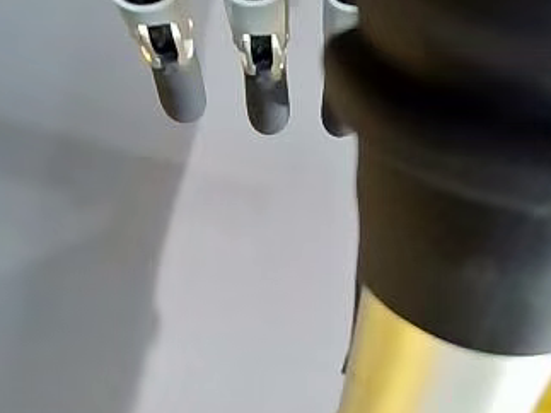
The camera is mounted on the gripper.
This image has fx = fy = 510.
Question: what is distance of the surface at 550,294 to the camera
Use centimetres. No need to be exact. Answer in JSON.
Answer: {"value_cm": 12}

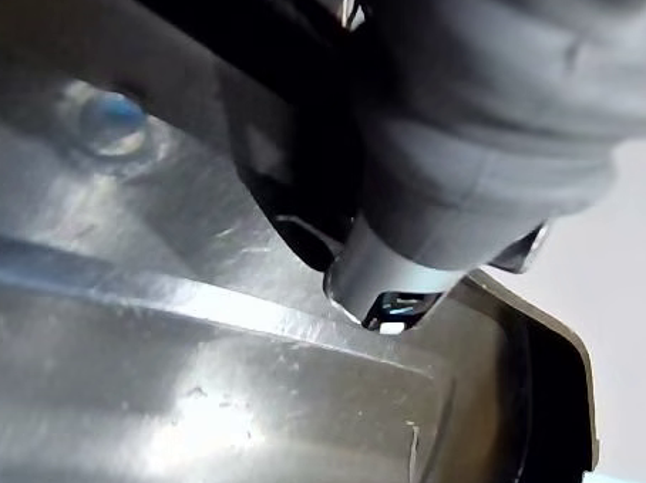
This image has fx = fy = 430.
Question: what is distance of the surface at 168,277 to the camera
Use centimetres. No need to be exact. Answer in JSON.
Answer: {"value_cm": 11}

